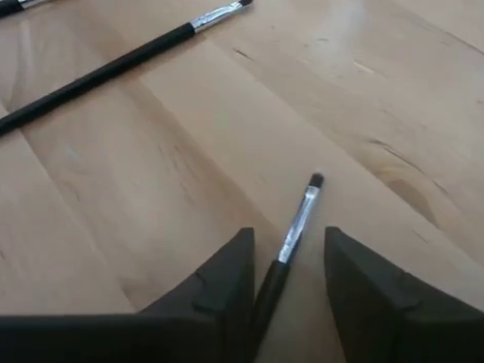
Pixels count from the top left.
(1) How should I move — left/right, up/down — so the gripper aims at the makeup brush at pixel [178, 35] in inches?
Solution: 1.9 to the left, 2.7 up
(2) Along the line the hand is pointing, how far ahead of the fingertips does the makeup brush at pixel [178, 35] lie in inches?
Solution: 3.0
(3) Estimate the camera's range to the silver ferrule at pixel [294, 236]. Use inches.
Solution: 4.4
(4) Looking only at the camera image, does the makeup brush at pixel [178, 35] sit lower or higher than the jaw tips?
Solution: higher
